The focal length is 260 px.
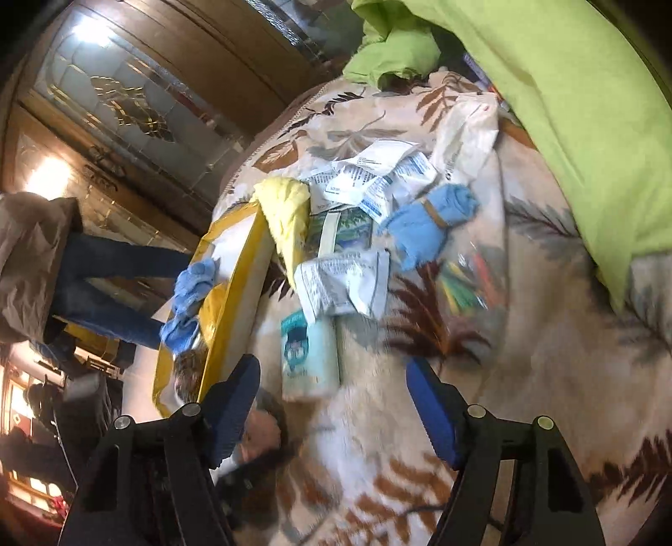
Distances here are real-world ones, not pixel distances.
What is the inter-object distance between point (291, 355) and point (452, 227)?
16.7 centimetres

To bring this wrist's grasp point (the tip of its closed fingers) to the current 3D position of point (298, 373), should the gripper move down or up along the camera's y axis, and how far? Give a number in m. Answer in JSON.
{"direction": "down", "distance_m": 0.030}

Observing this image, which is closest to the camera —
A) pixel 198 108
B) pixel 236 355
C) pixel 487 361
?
pixel 487 361

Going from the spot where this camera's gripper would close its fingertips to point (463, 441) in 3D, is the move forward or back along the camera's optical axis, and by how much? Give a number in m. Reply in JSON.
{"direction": "back", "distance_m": 0.072}

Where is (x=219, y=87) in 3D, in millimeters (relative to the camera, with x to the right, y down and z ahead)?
(-446, -800, 721)

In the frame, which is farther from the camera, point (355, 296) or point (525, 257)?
point (355, 296)

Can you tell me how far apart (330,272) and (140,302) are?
2.351 meters

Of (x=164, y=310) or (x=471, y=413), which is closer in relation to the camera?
(x=471, y=413)

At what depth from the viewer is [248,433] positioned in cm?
18.8

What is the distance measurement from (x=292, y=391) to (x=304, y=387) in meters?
0.015

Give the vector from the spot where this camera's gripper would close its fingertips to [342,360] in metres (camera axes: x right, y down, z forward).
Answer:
(0.007, 0.019, 0.067)

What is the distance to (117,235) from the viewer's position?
4.025 ft

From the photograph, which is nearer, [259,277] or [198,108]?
[259,277]

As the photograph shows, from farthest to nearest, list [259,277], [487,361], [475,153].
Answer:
[259,277] > [475,153] > [487,361]

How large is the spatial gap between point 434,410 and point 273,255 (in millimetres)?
274

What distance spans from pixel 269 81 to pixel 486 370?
1.110 meters

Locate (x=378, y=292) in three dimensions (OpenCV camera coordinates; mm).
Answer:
(36, 3, 203)

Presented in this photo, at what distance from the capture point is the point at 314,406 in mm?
190

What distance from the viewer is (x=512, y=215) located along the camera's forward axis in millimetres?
163

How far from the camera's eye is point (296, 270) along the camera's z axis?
0.217 meters

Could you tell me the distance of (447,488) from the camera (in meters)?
0.108

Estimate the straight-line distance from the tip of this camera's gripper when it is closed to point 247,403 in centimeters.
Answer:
5.3

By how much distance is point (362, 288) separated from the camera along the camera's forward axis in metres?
0.200

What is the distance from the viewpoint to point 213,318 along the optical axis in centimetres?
28.0

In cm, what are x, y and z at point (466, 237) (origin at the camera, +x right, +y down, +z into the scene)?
(9.9, -3.8, 16.9)

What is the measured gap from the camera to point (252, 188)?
447mm

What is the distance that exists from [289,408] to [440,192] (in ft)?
0.700
